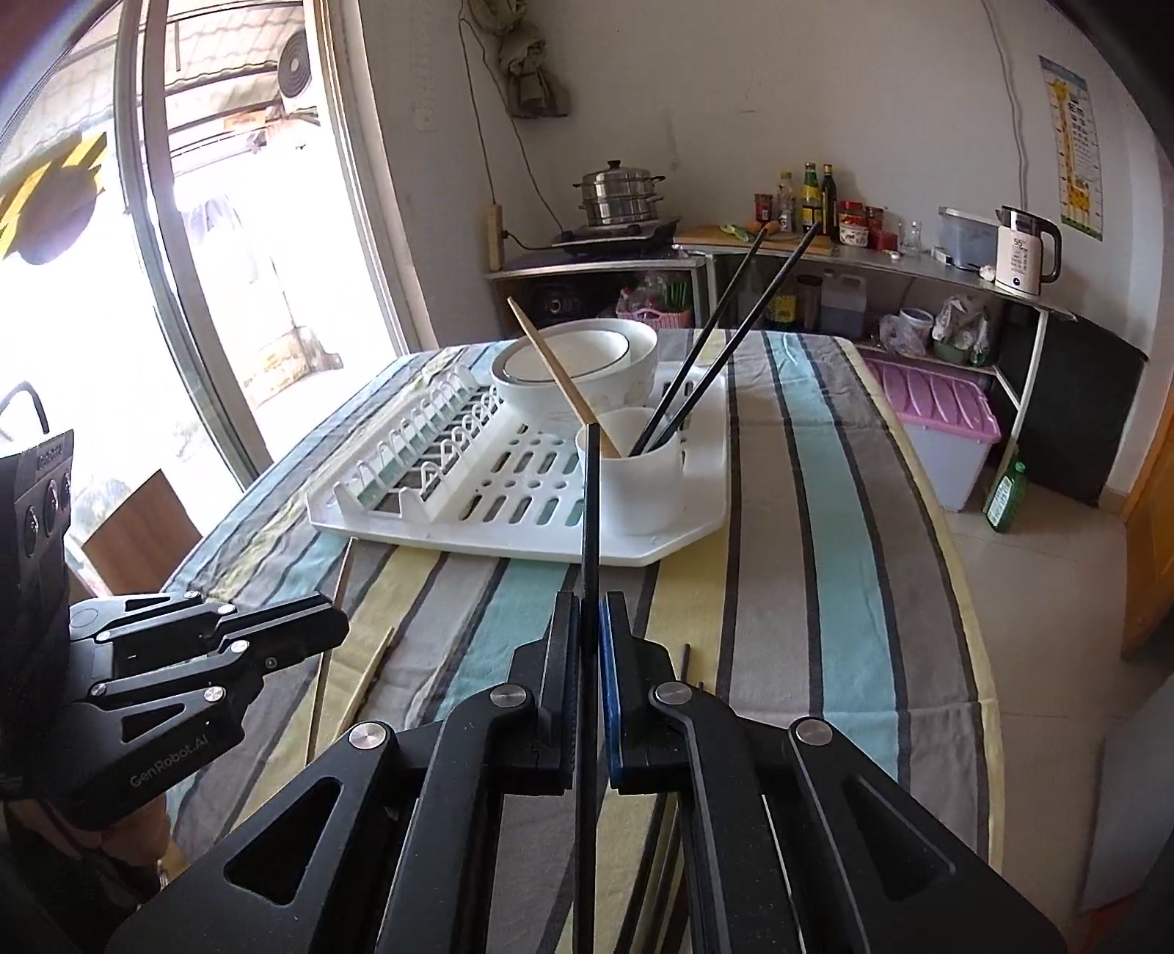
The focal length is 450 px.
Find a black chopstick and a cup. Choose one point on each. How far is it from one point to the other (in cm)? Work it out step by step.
Black chopstick: pixel (662, 412), depth ≈ 29.8 cm
Cup: pixel (642, 501), depth ≈ 28.1 cm
Difference in the image plane ≈ 6.2 cm
Depth difference = 29.8 - 28.1 = 1.7 cm
Distance = sqrt(difference in the image plane^2 + depth difference^2) = sqrt(6.2^2 + 1.7^2) = 6.4 cm
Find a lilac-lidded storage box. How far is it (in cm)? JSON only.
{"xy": [947, 419], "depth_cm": 95.9}
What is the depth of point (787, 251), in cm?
94.8
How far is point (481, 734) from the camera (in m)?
0.067
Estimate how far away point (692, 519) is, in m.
0.293
